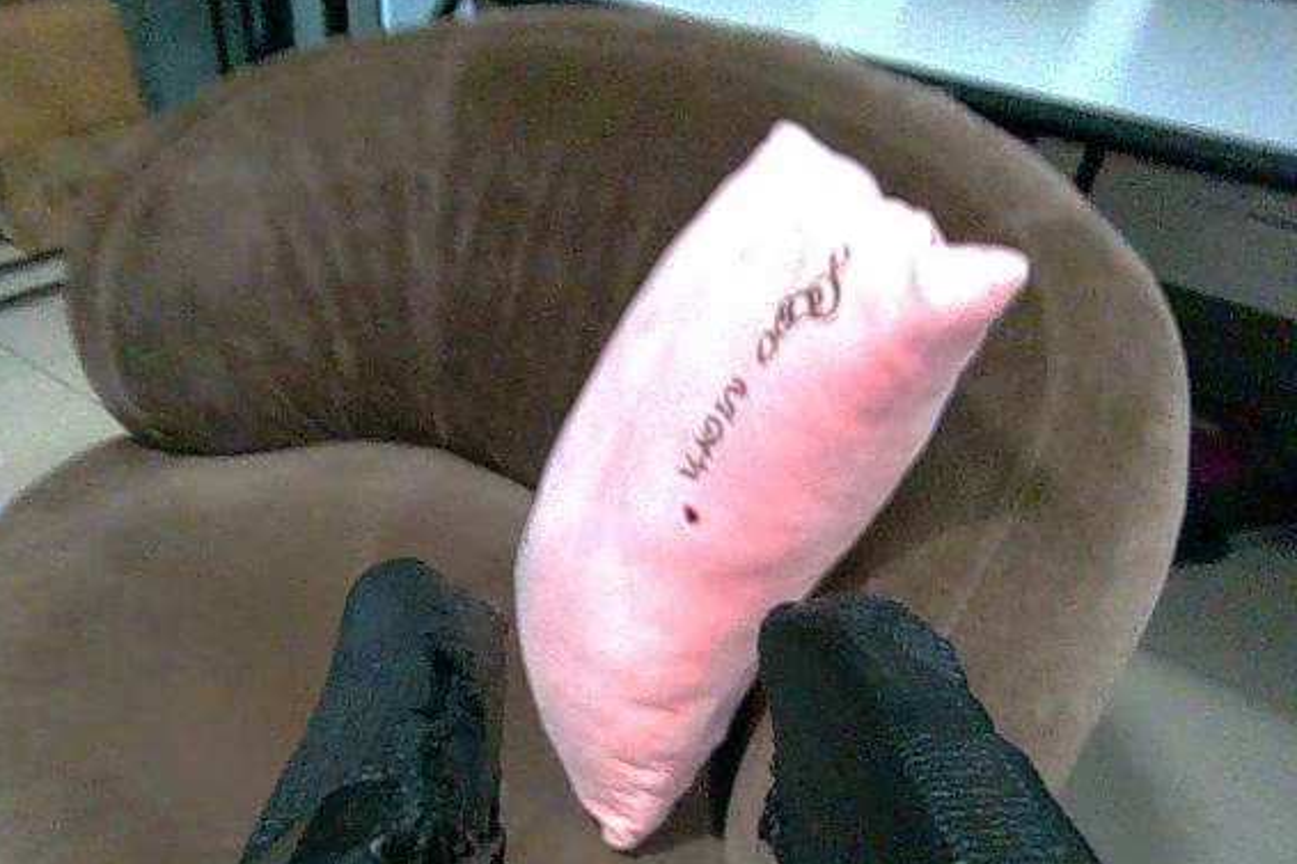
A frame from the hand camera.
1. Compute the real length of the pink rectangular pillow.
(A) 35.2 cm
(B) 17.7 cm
(A) 35.2 cm
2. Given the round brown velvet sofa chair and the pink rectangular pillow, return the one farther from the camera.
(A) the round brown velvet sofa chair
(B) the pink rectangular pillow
(A) the round brown velvet sofa chair
